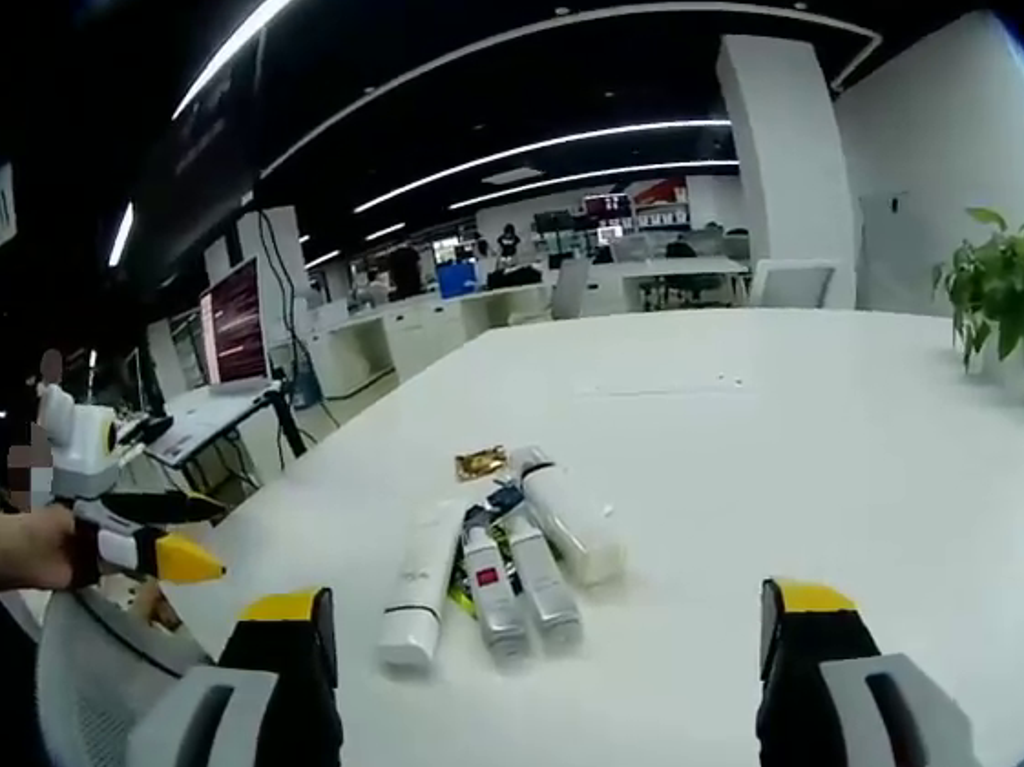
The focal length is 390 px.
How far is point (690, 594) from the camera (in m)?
0.246
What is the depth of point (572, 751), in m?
0.157
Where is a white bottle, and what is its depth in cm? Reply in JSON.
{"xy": [577, 526], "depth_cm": 27.7}
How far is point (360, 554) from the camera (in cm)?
34.6
